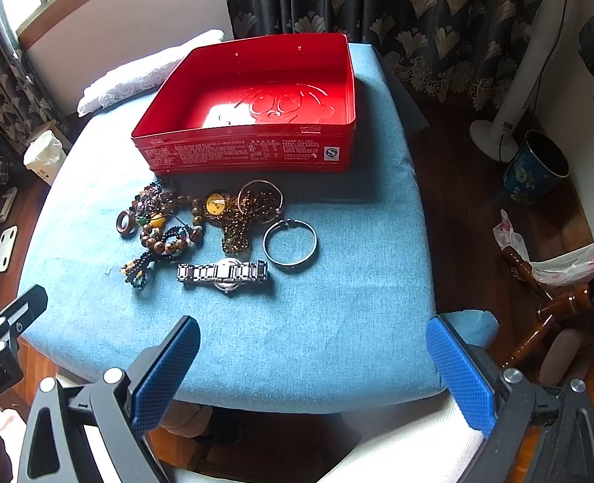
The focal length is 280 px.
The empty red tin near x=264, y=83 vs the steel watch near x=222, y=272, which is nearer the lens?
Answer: steel watch
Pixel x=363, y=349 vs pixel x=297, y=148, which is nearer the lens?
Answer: pixel x=363, y=349
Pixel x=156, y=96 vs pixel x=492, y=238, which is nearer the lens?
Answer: pixel x=156, y=96
